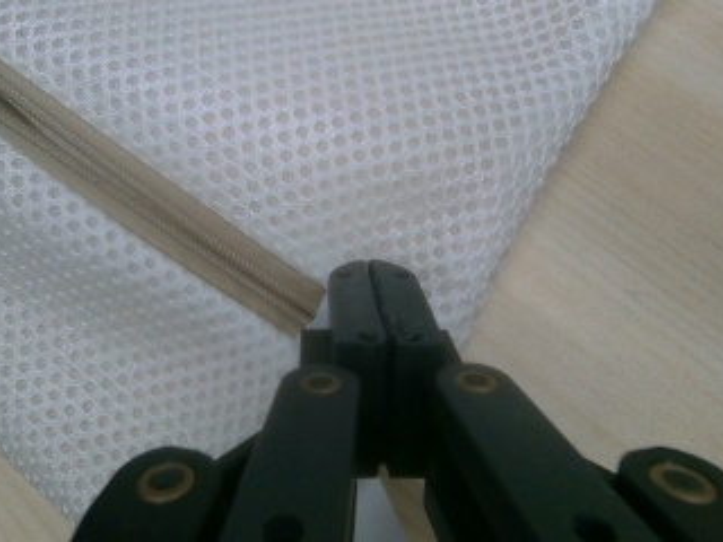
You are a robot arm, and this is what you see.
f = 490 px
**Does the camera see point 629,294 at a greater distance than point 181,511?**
Yes

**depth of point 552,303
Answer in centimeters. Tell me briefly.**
Point 552,303 sits 11.6 centimeters from the camera.

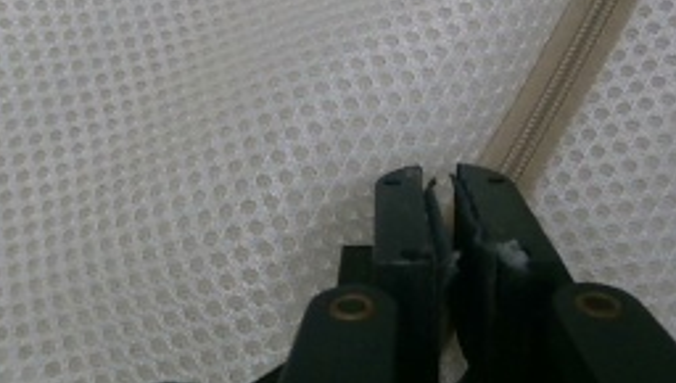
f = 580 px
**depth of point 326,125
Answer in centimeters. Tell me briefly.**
Point 326,125 sits 10.9 centimeters from the camera.

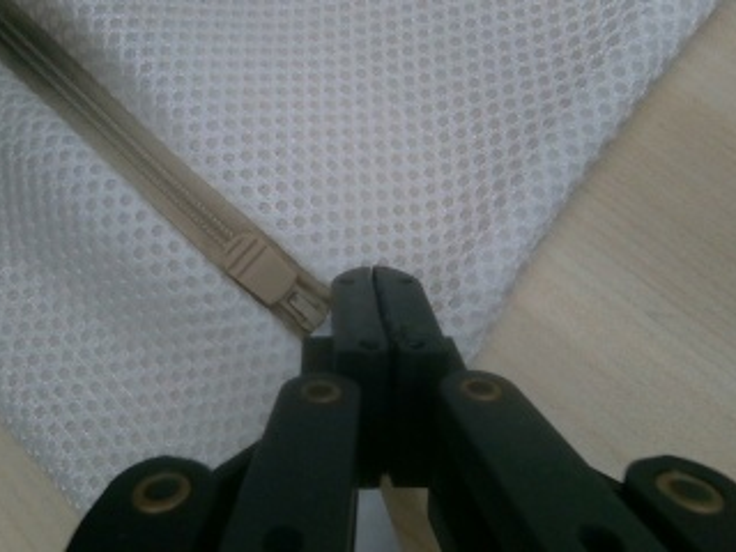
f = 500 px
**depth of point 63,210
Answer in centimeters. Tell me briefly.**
Point 63,210 sits 9.5 centimeters from the camera.

